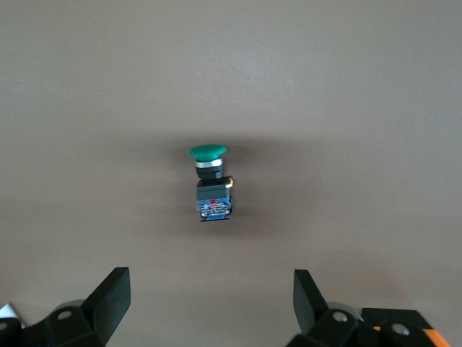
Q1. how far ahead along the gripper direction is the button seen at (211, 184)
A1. 13.1cm

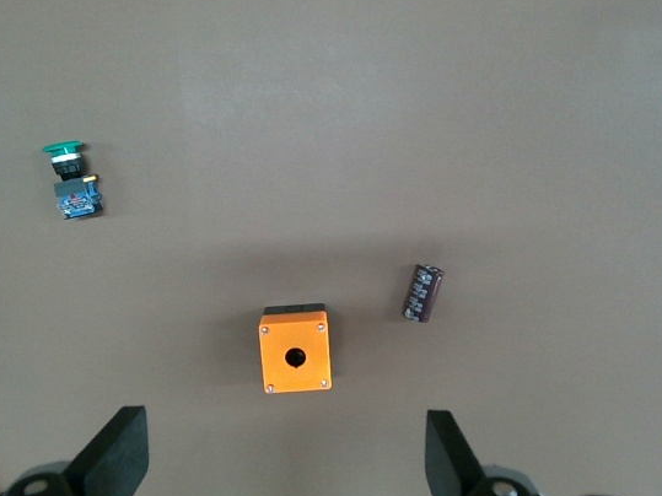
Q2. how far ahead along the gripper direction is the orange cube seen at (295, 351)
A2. 34.8cm

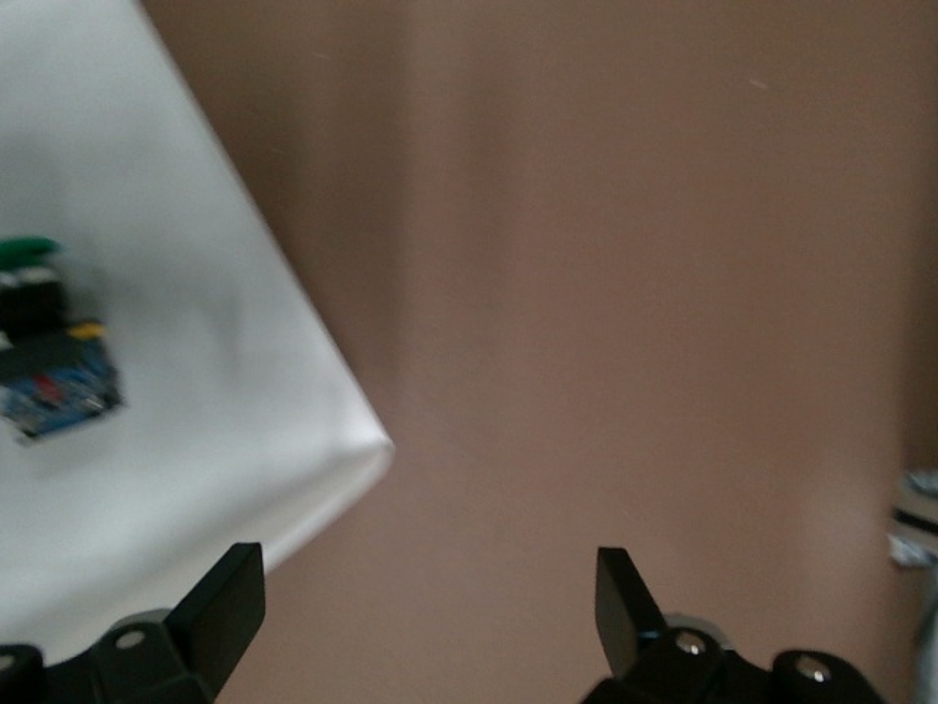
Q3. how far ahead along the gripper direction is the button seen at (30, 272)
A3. 9.5cm

